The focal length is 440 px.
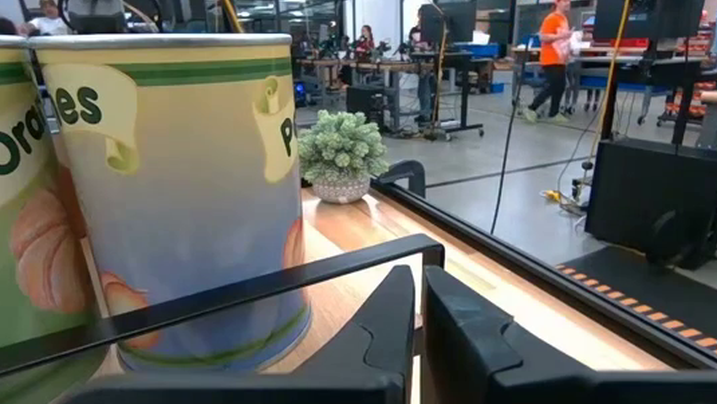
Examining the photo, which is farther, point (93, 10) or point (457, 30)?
point (457, 30)

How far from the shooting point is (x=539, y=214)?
2.93 meters

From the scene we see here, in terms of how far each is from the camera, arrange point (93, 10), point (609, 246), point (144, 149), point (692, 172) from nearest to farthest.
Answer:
point (144, 149) < point (93, 10) < point (692, 172) < point (609, 246)

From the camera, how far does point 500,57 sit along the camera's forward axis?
5083mm

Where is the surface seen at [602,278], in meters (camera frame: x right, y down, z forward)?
(1.200, 0.375, 2.058)

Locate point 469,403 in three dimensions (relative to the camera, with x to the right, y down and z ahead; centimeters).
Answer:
(1.8, 3.2, 6.7)

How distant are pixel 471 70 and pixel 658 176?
10.318 feet

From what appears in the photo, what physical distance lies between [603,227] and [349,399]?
110.30 inches

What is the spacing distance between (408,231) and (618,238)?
2.28 metres

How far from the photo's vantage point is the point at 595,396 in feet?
0.11

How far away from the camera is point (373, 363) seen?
0.06 meters

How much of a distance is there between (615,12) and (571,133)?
250.5 centimetres

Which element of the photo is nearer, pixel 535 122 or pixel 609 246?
pixel 609 246

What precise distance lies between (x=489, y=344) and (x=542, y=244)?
2638mm

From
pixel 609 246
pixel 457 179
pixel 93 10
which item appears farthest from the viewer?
pixel 457 179

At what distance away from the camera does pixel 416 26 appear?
4.78m

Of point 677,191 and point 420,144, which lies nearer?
point 677,191

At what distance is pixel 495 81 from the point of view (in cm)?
581.2

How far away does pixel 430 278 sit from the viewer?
0.313 feet

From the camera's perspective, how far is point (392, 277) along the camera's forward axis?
0.315 feet

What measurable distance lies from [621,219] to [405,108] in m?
3.29

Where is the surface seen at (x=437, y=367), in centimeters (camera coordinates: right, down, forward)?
(1.6, 3.3, 8.6)

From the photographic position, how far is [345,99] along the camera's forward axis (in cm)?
562.4
